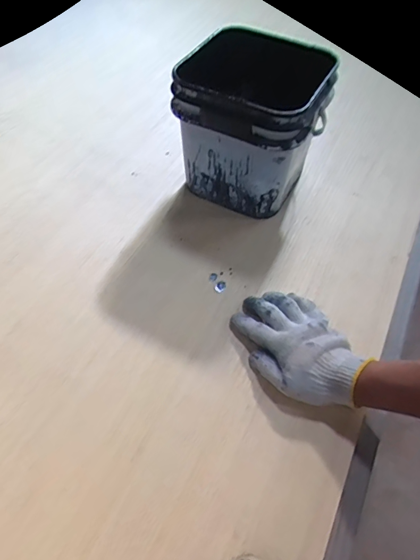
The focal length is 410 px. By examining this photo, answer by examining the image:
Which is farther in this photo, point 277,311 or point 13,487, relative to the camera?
point 277,311

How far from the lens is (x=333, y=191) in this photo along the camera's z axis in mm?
733

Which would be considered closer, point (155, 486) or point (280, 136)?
point (155, 486)

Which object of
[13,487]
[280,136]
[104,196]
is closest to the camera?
[13,487]

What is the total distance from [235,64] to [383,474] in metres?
1.335

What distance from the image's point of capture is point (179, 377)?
0.530 metres

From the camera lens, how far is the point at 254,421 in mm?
499

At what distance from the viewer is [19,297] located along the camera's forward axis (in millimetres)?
585

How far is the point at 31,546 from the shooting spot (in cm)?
42.1

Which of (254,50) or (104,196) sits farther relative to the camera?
(104,196)

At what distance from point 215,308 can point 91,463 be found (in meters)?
0.250

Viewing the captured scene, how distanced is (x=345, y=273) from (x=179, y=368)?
29.8 centimetres

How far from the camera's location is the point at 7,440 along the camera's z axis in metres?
0.480

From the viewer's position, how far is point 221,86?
1.921 ft

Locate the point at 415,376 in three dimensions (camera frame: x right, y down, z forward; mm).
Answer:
(212, 100, 426)

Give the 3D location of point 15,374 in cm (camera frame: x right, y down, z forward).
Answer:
(-24.5, 12.0, 52.2)

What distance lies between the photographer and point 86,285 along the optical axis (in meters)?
0.607

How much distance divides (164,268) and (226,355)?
164mm

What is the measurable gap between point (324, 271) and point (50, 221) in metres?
0.446

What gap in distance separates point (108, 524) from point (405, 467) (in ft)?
3.933

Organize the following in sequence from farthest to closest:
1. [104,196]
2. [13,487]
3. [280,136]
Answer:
[104,196]
[280,136]
[13,487]

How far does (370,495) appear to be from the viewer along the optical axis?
4.531 feet

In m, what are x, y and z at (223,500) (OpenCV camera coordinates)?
(0.014, 0.240, 0.449)
